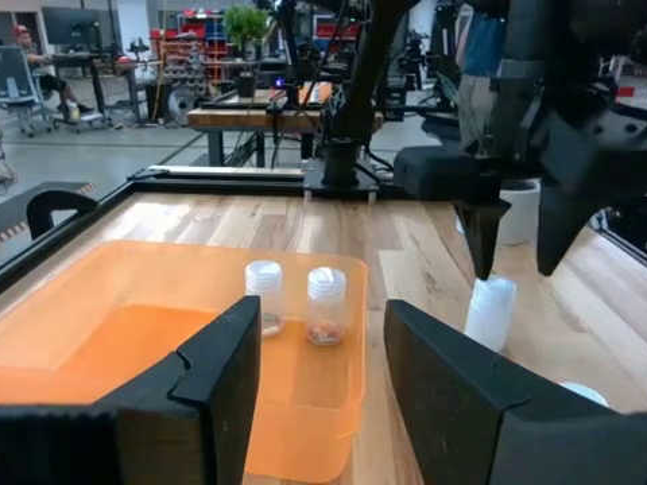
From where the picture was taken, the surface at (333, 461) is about 25.2 centimetres away.
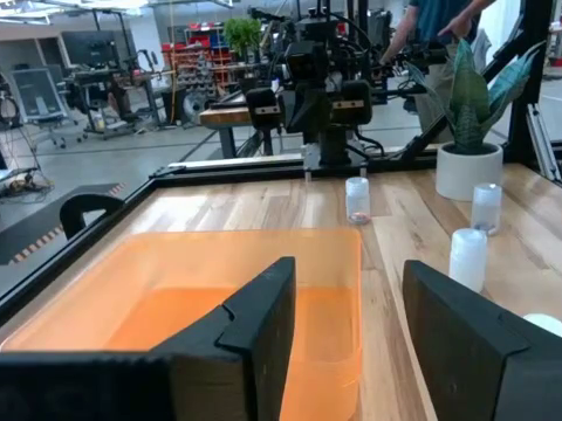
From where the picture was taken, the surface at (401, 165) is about 73.3 centimetres away.
